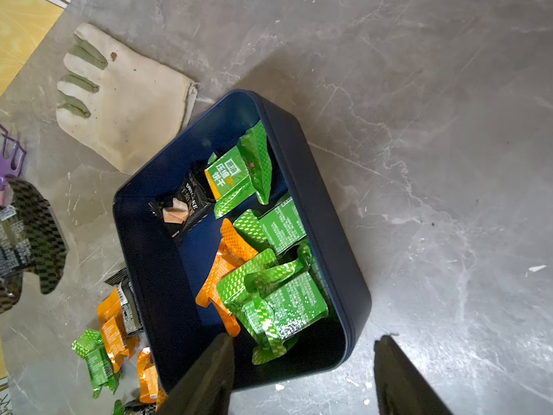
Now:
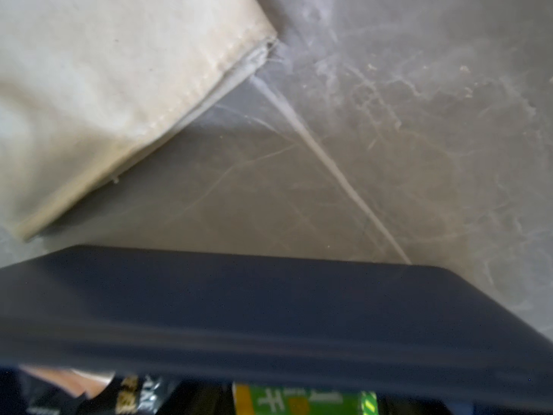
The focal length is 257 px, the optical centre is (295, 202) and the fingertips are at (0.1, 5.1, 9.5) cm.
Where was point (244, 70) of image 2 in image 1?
[193, 98]
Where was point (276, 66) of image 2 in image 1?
[201, 90]
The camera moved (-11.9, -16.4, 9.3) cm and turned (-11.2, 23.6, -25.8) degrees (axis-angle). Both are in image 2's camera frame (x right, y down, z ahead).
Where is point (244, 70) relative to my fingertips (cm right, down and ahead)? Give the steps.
Same point in image 1: (193, 98)
Lens distortion: small
Corrected for the turn = (193, 98) rotated by (11.2, -23.6, 25.8) degrees = (116, -88)
Shift in y = -88 - 70 = -158 px
Pixels from centre = -88 - 202 = -290 px
Depth = (focal length * move down - pixels from centre * move ahead) / shift = (257 * (-16.4) - (-290) * 9.3) / (-158) = (-4214.8 - (-2697)) / (-158) = -1517.8 / (-158) = 9.6 cm
Right of the camera ≈ -1.9 cm
Down from the camera ≈ -4.6 cm
Offset = (right, down, depth) - fingertips = (-1.9, -4.6, 9.6) - (0.1, 5.1, 9.5) = (-2.0, -9.7, 0.1) cm
Is that point where the fingertips would close? no
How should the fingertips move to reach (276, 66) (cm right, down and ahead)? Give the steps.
Same point in image 1: (201, 90)
Lens distortion: small
Corrected for the turn = (201, 90) rotated by (11.2, -23.6, 25.8) degrees = (134, -89)
Shift in y = -89 - 66 = -155 px
Pixels from centre = -89 - 202 = -291 px
Depth = (focal length * move down - pixels from centre * move ahead) / shift = (257 * (-16.4) - (-291) * 9.3) / (-155) = (-4214.8 - (-2706.3)) / (-155) = -1508.5 / (-155) = 9.7 cm
Right of the camera ≈ -0.7 cm
Down from the camera ≈ -4.8 cm
Offset = (right, down, depth) - fingertips = (-0.7, -4.8, 9.7) - (0.1, 5.1, 9.5) = (-0.8, -9.9, 0.2) cm
Is that point where the fingertips would close? no
